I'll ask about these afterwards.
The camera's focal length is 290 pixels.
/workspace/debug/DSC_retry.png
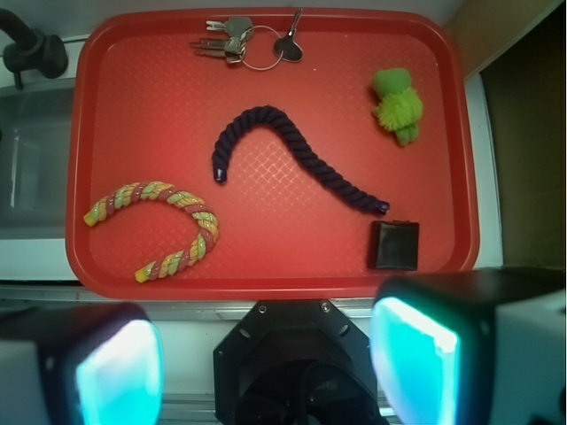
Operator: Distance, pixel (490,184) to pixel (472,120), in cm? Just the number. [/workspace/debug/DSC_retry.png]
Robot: 7
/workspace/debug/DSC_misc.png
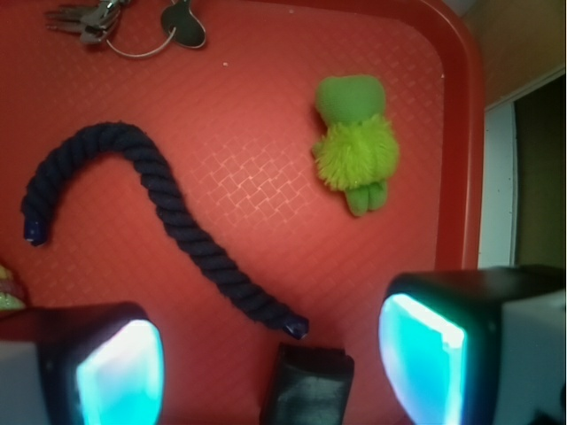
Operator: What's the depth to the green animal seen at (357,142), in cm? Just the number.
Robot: 15
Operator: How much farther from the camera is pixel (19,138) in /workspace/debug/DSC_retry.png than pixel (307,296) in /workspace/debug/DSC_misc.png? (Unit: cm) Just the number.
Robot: 13
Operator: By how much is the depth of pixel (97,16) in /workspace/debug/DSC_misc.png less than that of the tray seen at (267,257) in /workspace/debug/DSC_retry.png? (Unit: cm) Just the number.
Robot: 12
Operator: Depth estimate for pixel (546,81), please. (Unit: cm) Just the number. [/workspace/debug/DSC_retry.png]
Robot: 24
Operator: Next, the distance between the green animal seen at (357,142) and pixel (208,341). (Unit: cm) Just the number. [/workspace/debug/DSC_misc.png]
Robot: 14
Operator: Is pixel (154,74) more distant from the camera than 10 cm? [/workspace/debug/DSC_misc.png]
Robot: Yes
